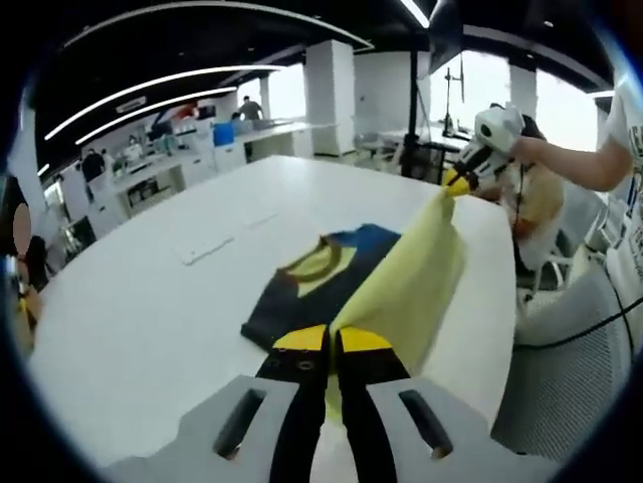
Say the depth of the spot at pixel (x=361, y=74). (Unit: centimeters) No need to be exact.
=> 394
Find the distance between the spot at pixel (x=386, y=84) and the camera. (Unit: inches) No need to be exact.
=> 148
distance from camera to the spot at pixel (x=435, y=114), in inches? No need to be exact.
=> 139
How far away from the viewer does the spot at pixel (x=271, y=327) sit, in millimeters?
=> 254
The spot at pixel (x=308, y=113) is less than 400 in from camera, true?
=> yes
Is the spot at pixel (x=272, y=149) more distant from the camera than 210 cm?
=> yes
